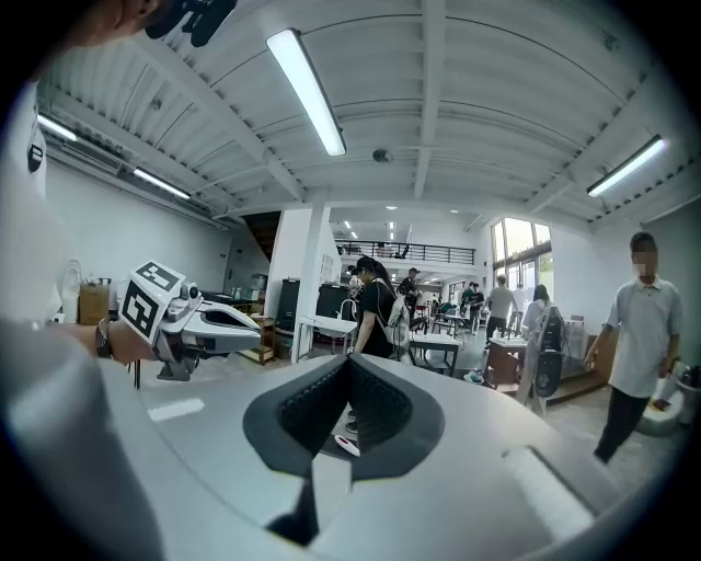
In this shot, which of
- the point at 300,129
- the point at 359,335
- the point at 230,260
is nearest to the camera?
the point at 359,335

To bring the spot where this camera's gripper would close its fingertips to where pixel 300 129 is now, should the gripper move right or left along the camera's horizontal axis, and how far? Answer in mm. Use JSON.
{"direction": "left", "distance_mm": 550}

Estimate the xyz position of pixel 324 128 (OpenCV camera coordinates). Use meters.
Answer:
(-0.221, -1.275, 1.167)

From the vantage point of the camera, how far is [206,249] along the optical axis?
379.2cm

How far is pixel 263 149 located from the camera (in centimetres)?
171.7

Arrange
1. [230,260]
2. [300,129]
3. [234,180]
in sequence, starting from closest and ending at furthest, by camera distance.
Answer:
1. [300,129]
2. [234,180]
3. [230,260]

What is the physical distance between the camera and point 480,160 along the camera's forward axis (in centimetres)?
144.7

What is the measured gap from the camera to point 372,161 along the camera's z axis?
1916 millimetres

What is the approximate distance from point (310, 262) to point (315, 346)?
1.389 m

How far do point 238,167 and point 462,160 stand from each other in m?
3.208

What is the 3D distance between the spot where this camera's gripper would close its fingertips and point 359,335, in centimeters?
117.9

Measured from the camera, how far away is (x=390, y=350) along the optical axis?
4.033 ft

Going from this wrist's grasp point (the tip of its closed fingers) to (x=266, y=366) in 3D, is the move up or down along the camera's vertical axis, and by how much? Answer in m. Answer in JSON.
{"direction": "down", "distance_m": 1.312}

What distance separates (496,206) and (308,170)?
293.8 cm

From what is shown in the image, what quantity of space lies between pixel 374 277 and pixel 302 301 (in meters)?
1.464

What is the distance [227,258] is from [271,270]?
8.540 ft

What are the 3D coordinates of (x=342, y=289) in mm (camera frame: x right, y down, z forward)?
(-133, 261, 2804)

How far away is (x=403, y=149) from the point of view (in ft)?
5.357

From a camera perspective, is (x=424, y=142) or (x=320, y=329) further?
(x=320, y=329)

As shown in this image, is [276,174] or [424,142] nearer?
[424,142]

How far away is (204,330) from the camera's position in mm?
160

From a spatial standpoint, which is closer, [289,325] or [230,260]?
[289,325]

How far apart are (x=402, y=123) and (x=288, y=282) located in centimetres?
288.0

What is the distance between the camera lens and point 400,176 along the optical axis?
7.010ft

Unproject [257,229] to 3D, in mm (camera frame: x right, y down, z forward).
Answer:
(-2310, -1128, 3780)

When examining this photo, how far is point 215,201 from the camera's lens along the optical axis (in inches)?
123.45

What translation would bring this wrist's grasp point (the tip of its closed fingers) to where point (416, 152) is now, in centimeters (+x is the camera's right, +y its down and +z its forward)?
(80.2, -150.5, 153.5)
